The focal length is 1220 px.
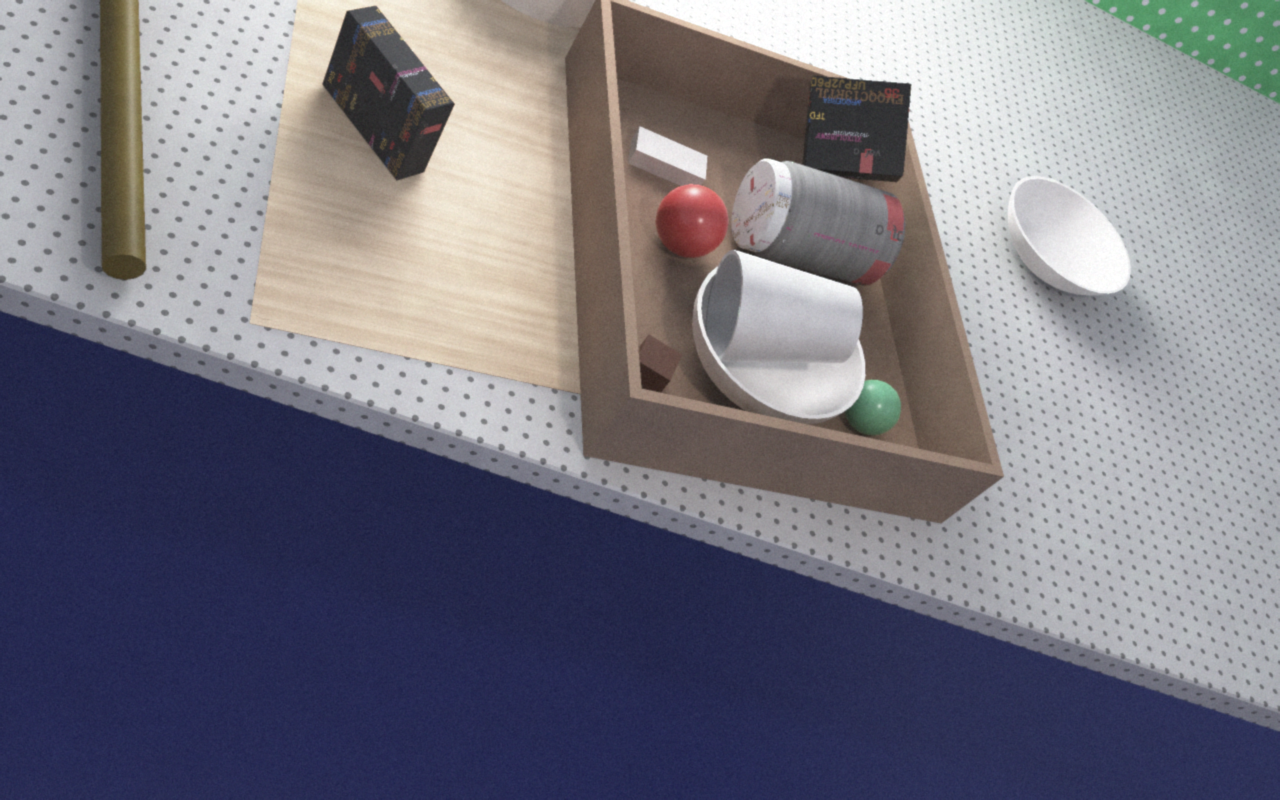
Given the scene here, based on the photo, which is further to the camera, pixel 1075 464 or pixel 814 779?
pixel 814 779

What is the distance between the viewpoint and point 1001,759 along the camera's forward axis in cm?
164.1

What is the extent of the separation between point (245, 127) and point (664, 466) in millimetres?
375

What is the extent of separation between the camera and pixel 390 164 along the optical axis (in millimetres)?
883

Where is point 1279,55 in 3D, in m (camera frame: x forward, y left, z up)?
(1.626, -0.850, 0.458)

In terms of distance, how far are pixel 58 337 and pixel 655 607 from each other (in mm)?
765

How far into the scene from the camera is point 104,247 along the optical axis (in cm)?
73.0

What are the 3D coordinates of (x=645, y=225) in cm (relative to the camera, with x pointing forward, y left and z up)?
(97.4, -0.4, 13.9)

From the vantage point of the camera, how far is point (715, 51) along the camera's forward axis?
3.422 feet

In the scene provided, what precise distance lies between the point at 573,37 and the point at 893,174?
1.001 ft

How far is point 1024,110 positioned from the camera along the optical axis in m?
1.357

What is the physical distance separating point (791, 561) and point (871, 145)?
354 mm

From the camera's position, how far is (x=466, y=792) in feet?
4.256

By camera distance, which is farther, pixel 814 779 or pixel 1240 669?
pixel 814 779

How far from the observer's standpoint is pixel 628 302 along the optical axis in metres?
0.816

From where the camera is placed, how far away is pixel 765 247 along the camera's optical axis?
0.975 meters

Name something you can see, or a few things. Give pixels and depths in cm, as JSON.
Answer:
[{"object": "box", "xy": [857, 128], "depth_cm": 99.8}, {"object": "bowl", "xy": [1066, 238], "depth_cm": 123.5}]
